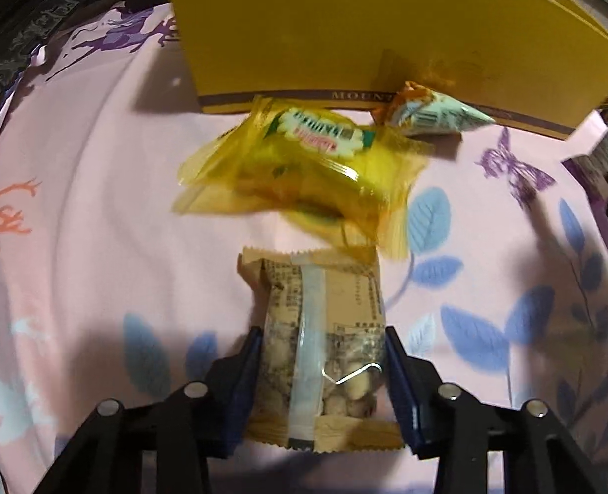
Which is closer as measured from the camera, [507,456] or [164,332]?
[507,456]

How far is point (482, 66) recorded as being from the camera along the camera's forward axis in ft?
0.475

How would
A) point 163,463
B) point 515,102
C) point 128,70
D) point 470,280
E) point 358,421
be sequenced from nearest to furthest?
point 163,463, point 358,421, point 470,280, point 515,102, point 128,70

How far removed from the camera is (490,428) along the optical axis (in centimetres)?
5.9

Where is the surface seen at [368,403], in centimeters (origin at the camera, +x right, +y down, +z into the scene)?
(2.2, 5.5, 9.7)

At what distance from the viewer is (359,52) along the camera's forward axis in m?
0.147

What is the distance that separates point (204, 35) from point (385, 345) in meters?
0.176

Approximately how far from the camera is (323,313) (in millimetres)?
111

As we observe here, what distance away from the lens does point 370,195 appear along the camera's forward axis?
0.135 meters

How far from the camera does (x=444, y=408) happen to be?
6.8 cm

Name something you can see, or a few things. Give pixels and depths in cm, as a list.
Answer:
- tan nut packet (322,337): 10.6 cm
- yellow wrapped cake (307,173): 13.3 cm

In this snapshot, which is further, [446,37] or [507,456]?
[446,37]

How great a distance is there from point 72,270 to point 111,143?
0.097 meters

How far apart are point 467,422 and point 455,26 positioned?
0.184 metres

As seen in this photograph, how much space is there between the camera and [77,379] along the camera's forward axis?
0.402 feet

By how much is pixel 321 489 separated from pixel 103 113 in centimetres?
29.3

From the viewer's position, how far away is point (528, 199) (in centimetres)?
17.0

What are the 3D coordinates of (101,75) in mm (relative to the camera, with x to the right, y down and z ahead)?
(-211, -177, 226)
